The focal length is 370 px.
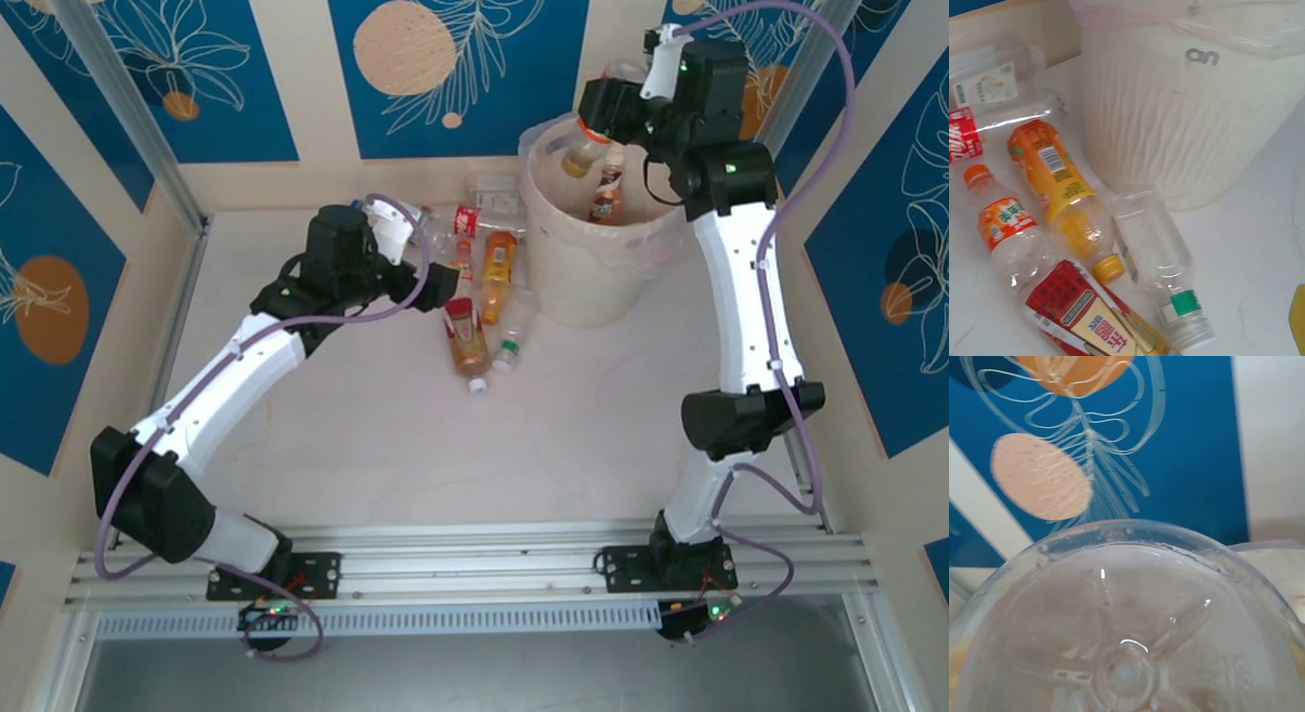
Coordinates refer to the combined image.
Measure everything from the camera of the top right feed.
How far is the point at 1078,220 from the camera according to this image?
0.374 m

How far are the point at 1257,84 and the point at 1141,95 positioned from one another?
0.297 ft

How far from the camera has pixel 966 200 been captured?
42.0cm

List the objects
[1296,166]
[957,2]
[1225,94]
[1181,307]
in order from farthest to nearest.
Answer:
[1296,166] > [957,2] > [1181,307] > [1225,94]

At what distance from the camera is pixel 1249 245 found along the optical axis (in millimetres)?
443

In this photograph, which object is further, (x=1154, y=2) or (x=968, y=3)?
(x=968, y=3)

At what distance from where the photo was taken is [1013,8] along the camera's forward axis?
0.470 meters

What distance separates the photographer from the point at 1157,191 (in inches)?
16.22

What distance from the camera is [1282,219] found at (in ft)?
1.552

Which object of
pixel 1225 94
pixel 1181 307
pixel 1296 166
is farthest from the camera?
pixel 1296 166

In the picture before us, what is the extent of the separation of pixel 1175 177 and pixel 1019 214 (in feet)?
0.541

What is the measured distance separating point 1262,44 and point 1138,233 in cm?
21.3

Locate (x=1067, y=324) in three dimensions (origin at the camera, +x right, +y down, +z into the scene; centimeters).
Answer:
(-4.9, 12.0, 30.0)

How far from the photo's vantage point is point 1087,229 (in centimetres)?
37.2

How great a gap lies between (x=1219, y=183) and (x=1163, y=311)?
15.5cm

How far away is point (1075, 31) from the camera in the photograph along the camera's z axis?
1.891 feet

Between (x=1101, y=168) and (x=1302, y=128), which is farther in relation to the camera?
(x=1302, y=128)

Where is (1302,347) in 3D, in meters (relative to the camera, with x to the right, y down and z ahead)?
(0.043, 0.042, 0.094)

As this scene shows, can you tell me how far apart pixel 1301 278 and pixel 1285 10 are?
0.314m

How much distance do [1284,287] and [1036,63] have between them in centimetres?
42.2

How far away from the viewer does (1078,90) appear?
21.90 inches

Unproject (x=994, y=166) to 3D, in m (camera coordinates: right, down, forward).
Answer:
(-0.167, -0.015, 0.453)
